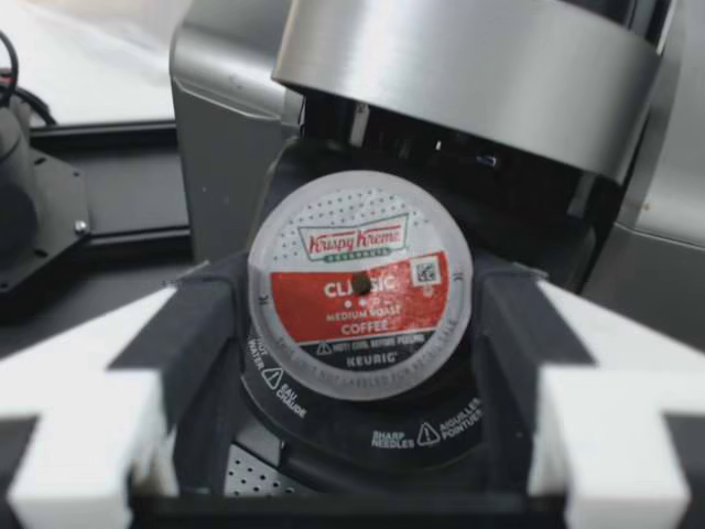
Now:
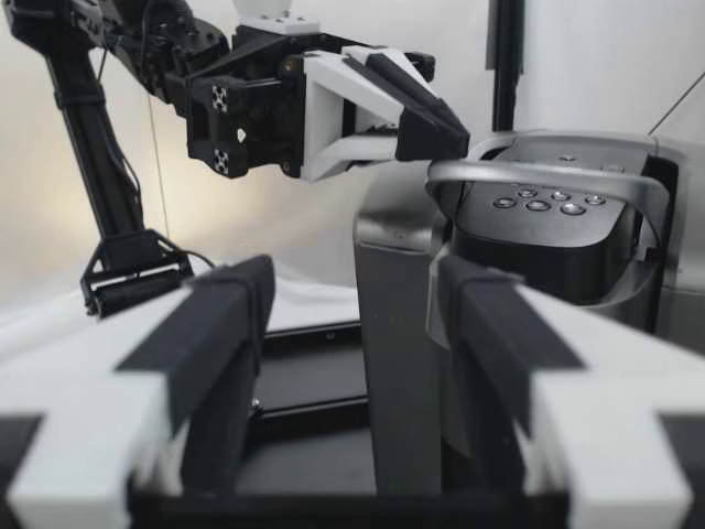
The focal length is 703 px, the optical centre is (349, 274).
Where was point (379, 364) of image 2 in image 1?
[210, 248]
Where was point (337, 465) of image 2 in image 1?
hidden
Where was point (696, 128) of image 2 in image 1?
out of view
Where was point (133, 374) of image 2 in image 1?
on the gripper
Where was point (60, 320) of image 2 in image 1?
out of view
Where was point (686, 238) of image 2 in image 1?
[667, 152]
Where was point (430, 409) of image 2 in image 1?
hidden
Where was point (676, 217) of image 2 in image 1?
[659, 113]
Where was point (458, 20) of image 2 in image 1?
out of view
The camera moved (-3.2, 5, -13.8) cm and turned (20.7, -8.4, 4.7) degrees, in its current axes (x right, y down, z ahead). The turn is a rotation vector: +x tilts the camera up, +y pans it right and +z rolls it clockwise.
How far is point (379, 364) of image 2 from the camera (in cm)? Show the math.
Match in image 1: (210, 248)
Lens distortion: small
Without the rotation = (210, 248) rotated by (-20.7, 8.4, -4.7) degrees = (320, 516)
Shift in y = 516 − 364 = 152 px
Pixels from centre = 516 − 274 = 242 px
Depth = (focal length × move down − pixels from centre × move ahead) ÷ shift = (703 × 5 − 242 × (-13.8)) ÷ 152 = (3515 − (-3339.6)) ÷ 152 = 6854.6 ÷ 152 = 45.1 cm
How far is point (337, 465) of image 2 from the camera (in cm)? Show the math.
Match in image 1: hidden, so can't triangulate
Depth ≈ 63.2 cm
